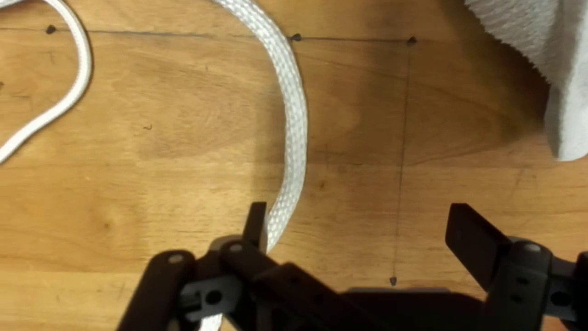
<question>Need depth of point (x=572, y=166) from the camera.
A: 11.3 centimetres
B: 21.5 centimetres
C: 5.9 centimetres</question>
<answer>B: 21.5 centimetres</answer>
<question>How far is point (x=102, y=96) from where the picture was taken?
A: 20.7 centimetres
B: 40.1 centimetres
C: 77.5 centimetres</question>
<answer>A: 20.7 centimetres</answer>
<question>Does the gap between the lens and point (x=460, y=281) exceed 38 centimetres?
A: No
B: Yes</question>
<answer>A: No</answer>
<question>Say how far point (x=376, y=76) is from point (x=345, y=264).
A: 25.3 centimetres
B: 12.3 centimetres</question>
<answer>B: 12.3 centimetres</answer>
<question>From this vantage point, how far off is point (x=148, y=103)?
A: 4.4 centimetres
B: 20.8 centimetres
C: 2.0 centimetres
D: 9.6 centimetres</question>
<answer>B: 20.8 centimetres</answer>
